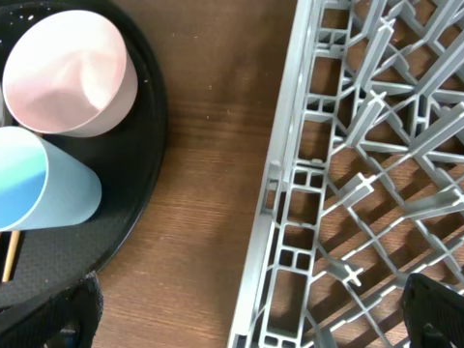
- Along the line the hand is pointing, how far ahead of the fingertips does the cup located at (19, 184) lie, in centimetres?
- About 15.5 cm.
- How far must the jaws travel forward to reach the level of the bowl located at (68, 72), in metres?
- About 0.257 m.
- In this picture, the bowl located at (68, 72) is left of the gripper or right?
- Left.
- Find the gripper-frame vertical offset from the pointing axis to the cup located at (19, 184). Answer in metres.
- Down by 0.044 m.
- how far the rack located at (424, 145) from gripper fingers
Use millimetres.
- About 199 mm.
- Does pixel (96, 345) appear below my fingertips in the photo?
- Yes.
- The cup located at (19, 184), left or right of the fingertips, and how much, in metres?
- Left by 0.188 m.
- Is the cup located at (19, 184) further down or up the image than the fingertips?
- Up.
